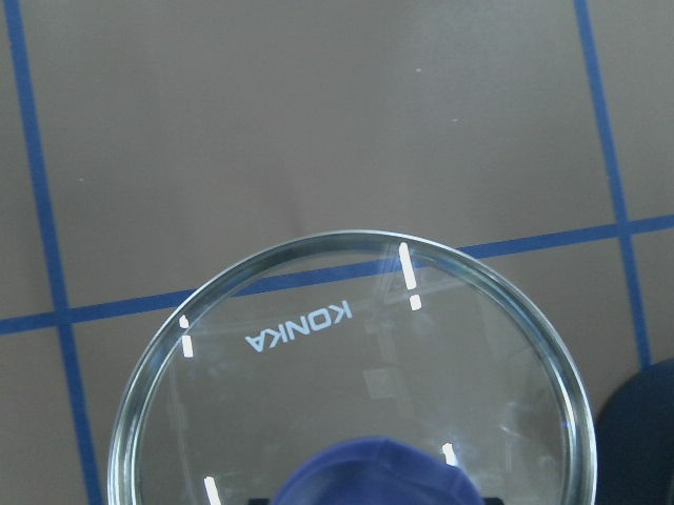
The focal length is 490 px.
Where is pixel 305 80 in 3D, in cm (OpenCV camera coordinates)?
(-2.2, -12.2, 34.3)

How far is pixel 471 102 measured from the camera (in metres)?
0.353

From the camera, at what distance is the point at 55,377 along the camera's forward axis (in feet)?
1.073

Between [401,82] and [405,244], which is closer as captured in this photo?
[405,244]

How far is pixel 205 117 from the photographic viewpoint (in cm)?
33.6

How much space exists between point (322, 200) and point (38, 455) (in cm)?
25.7

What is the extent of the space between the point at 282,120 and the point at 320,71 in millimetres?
44

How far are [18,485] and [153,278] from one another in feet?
0.540

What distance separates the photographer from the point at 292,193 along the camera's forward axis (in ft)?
1.121

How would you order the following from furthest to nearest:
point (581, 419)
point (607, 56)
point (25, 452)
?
point (607, 56)
point (25, 452)
point (581, 419)

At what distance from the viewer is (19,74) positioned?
12.81 inches

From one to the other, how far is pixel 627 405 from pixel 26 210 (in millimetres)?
435

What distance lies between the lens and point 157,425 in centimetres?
24.9

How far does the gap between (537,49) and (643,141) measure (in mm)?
106

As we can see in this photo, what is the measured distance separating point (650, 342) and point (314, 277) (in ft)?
0.846

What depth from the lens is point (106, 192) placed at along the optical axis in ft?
1.084

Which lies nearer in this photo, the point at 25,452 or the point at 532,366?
the point at 532,366

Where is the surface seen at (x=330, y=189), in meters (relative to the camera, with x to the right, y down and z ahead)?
(-0.005, -0.046, 0.344)

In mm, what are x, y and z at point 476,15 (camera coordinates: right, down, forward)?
(101, -174, 354)

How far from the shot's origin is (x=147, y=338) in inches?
13.10

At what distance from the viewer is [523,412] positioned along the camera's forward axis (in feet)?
0.844

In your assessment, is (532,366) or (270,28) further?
(270,28)

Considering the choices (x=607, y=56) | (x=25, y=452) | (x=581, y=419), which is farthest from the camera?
(x=607, y=56)
